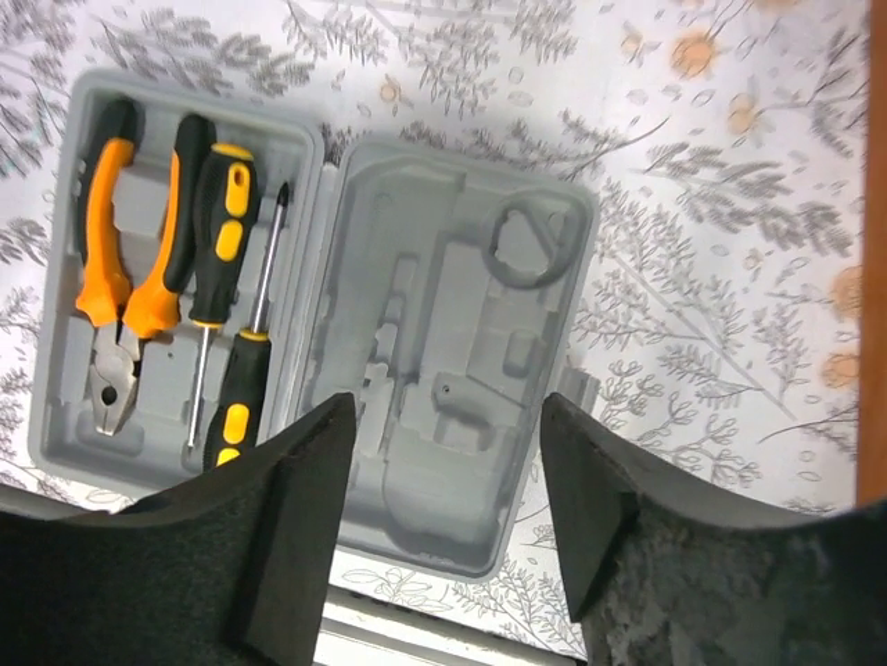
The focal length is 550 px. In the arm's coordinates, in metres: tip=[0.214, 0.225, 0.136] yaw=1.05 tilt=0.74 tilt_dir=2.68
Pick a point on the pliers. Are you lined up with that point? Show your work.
Pliers: pixel (128, 318)
Where the gripper would land, going straight down: (460, 345)
Error right in the picture ≈ -0.161 m
Error up in the picture ≈ 0.014 m
Picture right, in the arm's axes = (cos(yaw), sin(yaw)) = (cos(1.05), sin(1.05)) = (0.498, 0.867)
Picture up, in the arm's axes = (-sin(yaw), cos(yaw)) = (-0.867, 0.498)
Move = error right × picture right + error up × picture up = -0.161 × (0.498, 0.867) + 0.014 × (-0.867, 0.498) = (-0.092, -0.133) m
Goal = tip + move = (0.214, 0.225) + (-0.092, -0.133) = (0.122, 0.092) m
Distance to move = √((-0.092)² + (-0.133)²) = 0.162 m
Lined up (within 0.02 m)? 0.162 ≥ 0.02, so no
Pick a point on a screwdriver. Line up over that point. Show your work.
Screwdriver: pixel (232, 433)
Where the gripper would land, going straight down: (460, 345)
Error right in the picture ≈ -0.112 m
Error up in the picture ≈ -0.042 m
Picture right, in the arm's axes = (cos(yaw), sin(yaw)) = (cos(1.05), sin(1.05)) = (0.498, 0.867)
Picture up, in the arm's axes = (-sin(yaw), cos(yaw)) = (-0.867, 0.498)
Move = error right × picture right + error up × picture up = -0.112 × (0.498, 0.867) + (-0.042) × (-0.867, 0.498) = (-0.019, -0.118) m
Goal = tip + move = (0.214, 0.225) + (-0.019, -0.118) = (0.195, 0.107) m
Distance to move = √((-0.019)² + (-0.118)²) = 0.120 m
Already lined up (within 0.02 m)? 0.120 ≥ 0.02, so no
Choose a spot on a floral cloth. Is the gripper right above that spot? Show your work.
Floral cloth: pixel (710, 117)
Where the gripper would land, going straight down: (460, 345)
Error right in the picture ≈ 0.118 m
Error up in the picture ≈ 0.109 m
Picture right, in the arm's axes = (cos(yaw), sin(yaw)) = (cos(1.05), sin(1.05)) = (0.498, 0.867)
Picture up, in the arm's axes = (-sin(yaw), cos(yaw)) = (-0.867, 0.498)
Move = error right × picture right + error up × picture up = 0.118 × (0.498, 0.867) + 0.109 × (-0.867, 0.498) = (-0.036, 0.157) m
Goal = tip + move = (0.214, 0.225) + (-0.036, 0.157) = (0.178, 0.382) m
Distance to move = √((-0.036)² + 0.157²) = 0.161 m
Lined up (within 0.02 m)? 0.161 ≥ 0.02, so no
